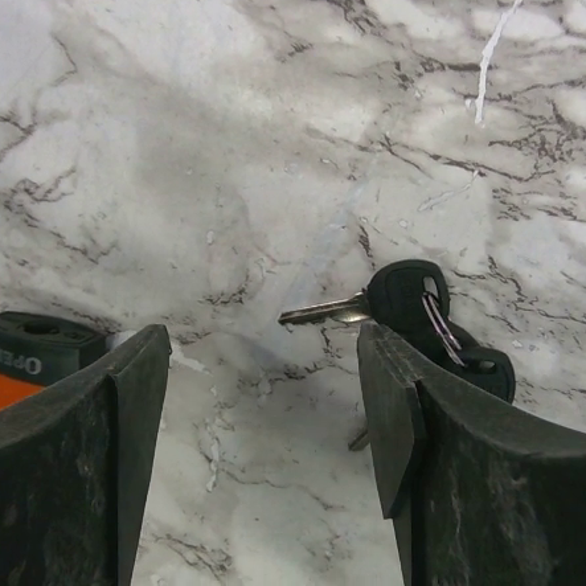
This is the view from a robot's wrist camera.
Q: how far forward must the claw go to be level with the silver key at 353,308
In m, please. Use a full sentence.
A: To be level with the silver key at 353,308, the gripper must still advance 0.015 m.
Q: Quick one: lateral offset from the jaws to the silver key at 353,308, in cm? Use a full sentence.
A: Relative to the jaws, the side-to-side position of the silver key at 353,308 is 2.8 cm right.
